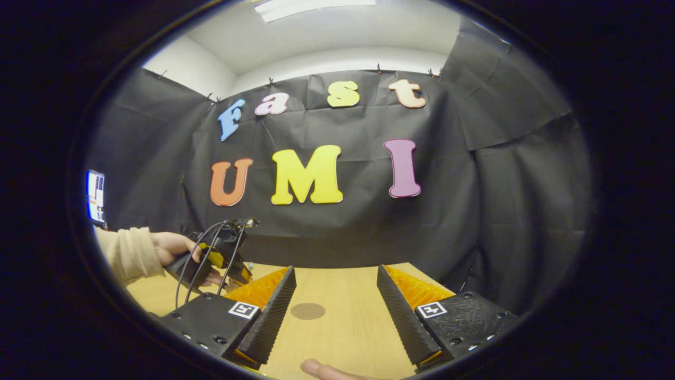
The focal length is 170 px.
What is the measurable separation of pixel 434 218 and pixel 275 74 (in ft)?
5.57

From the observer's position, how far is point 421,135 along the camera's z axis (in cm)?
72.0

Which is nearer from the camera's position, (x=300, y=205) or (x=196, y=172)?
(x=300, y=205)

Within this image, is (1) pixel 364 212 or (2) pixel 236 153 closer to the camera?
(1) pixel 364 212

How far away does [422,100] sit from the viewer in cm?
77.7

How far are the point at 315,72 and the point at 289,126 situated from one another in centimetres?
65.2

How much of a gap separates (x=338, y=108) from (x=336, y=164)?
41.0 centimetres

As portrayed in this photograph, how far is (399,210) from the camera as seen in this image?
0.70 metres

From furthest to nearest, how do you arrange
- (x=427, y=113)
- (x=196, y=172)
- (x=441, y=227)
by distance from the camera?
(x=196, y=172), (x=427, y=113), (x=441, y=227)

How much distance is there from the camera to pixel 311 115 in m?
0.87

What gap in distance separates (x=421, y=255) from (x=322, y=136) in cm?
82.9

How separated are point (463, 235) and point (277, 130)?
1180mm

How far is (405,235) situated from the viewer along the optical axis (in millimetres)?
696

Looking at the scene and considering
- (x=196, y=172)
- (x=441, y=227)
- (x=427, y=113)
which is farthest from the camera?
(x=196, y=172)

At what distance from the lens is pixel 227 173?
33.07 inches

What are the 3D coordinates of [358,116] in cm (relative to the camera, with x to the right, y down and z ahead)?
(10.3, -49.0, 83.4)

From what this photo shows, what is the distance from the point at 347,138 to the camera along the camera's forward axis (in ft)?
2.65

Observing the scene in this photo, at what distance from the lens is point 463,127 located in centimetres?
68.6

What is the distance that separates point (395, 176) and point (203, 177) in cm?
115.9

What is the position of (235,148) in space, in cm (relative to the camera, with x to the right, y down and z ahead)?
(-65.1, -32.9, 87.7)

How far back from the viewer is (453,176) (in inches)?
26.64

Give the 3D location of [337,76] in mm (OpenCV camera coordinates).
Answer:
(-17, -950, 911)
